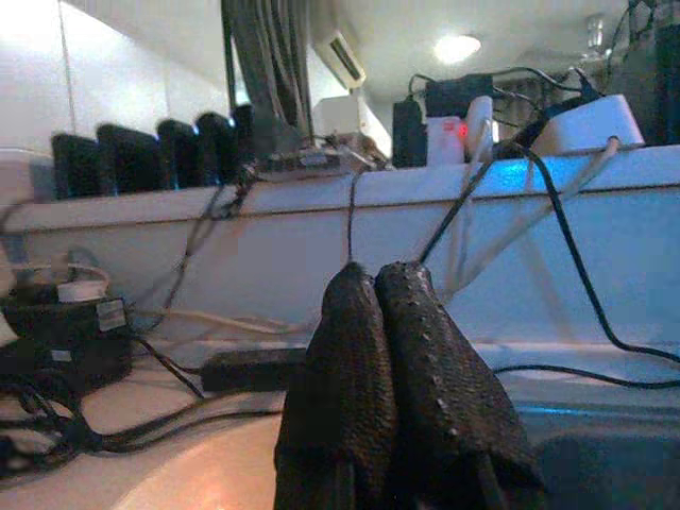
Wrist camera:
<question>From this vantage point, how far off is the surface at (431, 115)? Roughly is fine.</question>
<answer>518 mm</answer>
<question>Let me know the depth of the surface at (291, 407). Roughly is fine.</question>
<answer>64 mm</answer>
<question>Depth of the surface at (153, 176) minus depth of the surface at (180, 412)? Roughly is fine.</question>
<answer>238 mm</answer>
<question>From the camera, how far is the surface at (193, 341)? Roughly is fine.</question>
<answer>570 mm</answer>
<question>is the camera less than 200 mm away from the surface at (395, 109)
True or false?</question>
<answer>false</answer>
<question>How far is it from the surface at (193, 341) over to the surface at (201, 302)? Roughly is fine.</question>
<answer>55 mm</answer>
